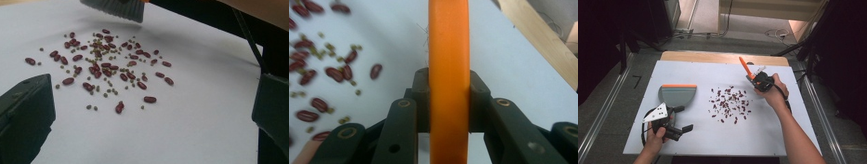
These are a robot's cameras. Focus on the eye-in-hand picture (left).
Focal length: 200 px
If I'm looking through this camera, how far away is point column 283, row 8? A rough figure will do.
0.32 metres
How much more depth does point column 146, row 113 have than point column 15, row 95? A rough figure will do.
0.18 metres
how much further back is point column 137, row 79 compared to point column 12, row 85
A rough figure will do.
0.07 metres
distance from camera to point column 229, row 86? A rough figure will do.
0.35 metres
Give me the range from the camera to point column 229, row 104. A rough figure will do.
0.31 metres
